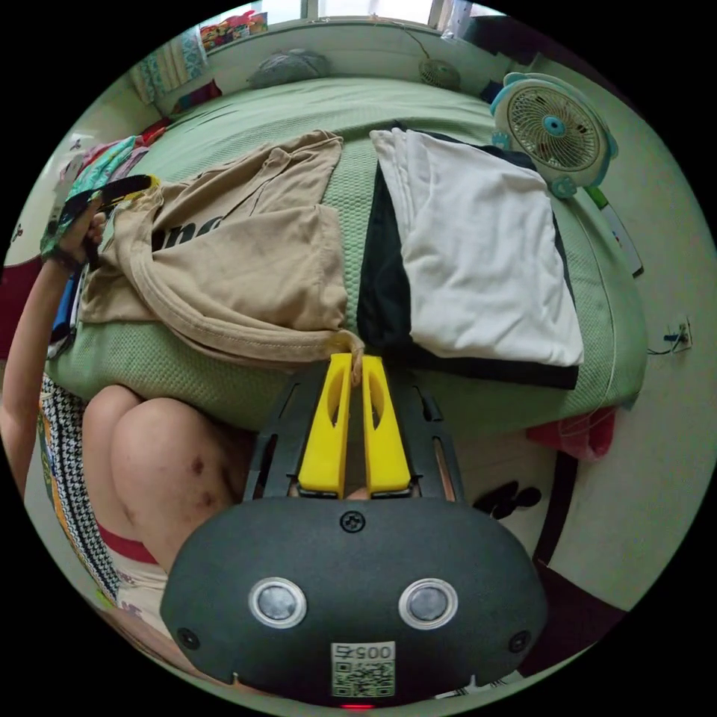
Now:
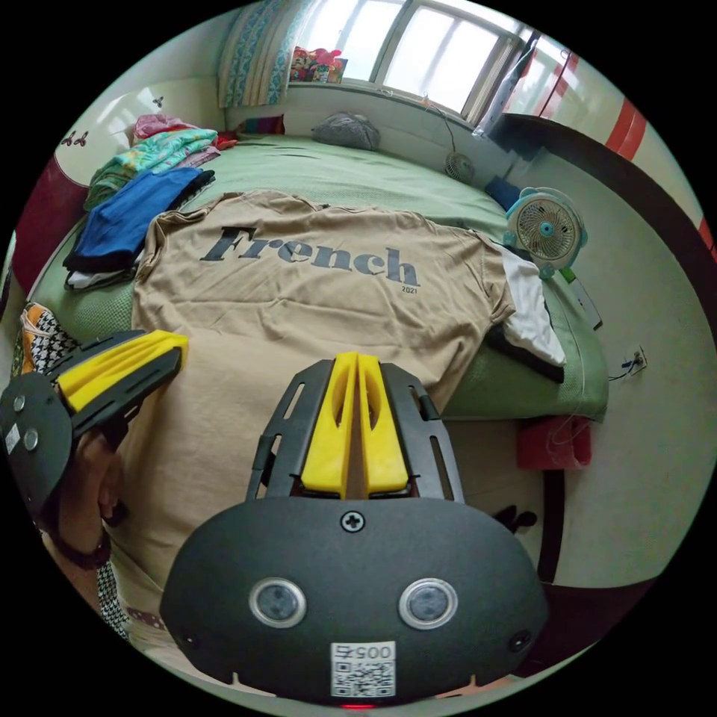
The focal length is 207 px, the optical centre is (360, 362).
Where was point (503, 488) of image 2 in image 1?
[505, 463]
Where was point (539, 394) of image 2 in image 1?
[523, 412]
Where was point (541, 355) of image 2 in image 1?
[526, 361]
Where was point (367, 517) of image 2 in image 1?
on the gripper
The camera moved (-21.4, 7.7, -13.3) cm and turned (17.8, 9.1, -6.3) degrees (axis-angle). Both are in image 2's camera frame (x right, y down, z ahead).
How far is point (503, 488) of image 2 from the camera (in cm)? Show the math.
Same point in image 1: (505, 463)
Lens distortion: too large to triangulate
Depth by eye ≈ 68.0 cm
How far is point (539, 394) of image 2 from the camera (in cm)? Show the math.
Same point in image 1: (523, 412)
Lens distortion: too large to triangulate
Depth by eye ≈ 33.2 cm
